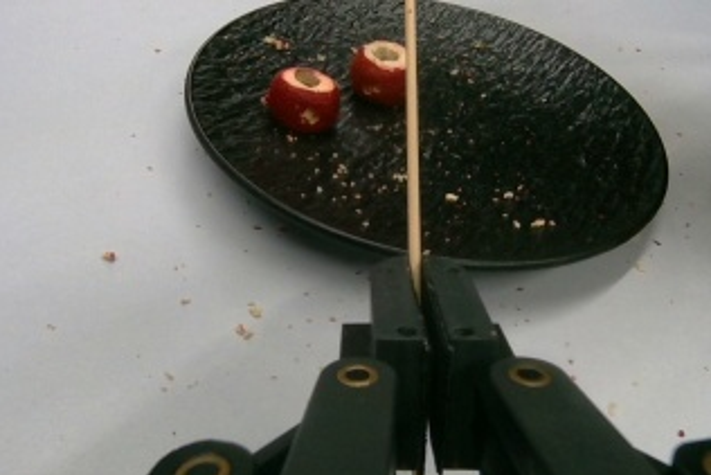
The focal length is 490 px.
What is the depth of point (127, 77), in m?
0.233
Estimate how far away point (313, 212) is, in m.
0.157
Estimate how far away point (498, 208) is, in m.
0.187
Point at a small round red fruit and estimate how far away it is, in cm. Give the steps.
Position in the image: (302, 97)
Opposite edges: (264, 100), (338, 100)
Size in pixels = 338 - 264 = 74 px
Real size: about 3.0 cm
Depth = focal length * real size / size in pixels = 490 * 3.0 / 74 = 19.9 cm
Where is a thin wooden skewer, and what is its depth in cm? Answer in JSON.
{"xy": [415, 278], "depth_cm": 10.0}
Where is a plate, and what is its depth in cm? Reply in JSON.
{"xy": [545, 172], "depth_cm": 21.0}
